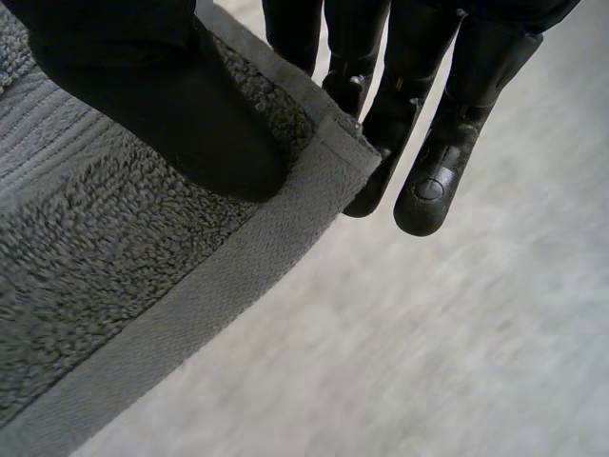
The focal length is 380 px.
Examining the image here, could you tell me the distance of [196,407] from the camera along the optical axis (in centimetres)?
54.0

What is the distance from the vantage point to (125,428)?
20.83 inches

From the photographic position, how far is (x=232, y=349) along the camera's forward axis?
0.55m

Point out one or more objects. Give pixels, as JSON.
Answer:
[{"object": "towel", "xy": [96, 239]}]

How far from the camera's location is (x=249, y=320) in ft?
1.83
